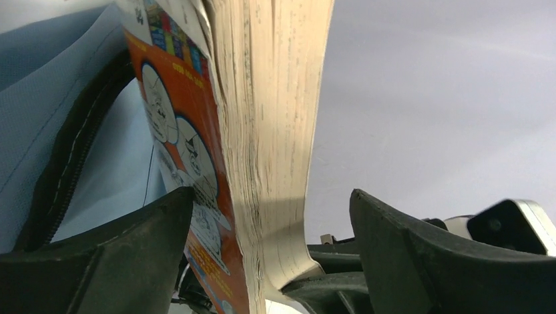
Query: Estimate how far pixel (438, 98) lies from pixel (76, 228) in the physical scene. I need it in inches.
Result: approximately 26.5 in
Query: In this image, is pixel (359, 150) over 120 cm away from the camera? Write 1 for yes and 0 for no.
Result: 0
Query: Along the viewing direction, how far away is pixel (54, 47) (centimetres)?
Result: approximately 16.2 cm
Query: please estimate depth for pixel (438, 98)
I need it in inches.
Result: approximately 24.6 in
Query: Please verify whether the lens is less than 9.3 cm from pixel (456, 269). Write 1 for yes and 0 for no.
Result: 1
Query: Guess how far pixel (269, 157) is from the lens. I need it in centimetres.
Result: approximately 11.7 cm
